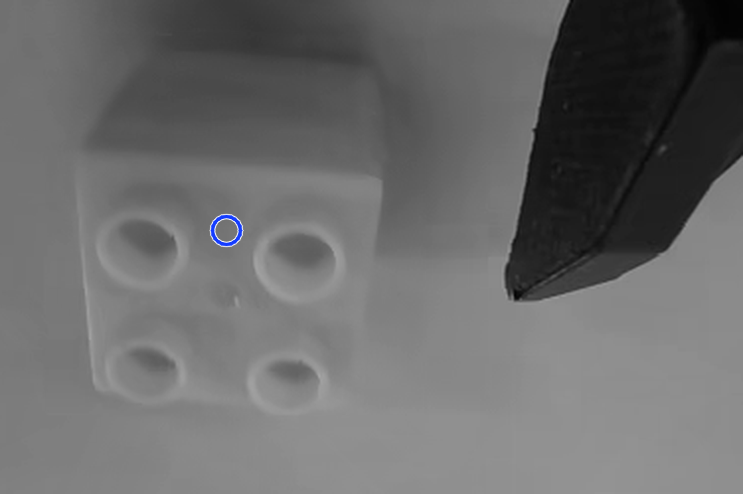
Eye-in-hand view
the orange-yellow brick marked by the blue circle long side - 46 millimetres
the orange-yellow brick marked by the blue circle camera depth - 87 millimetres
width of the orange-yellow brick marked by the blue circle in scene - 33 millimetres
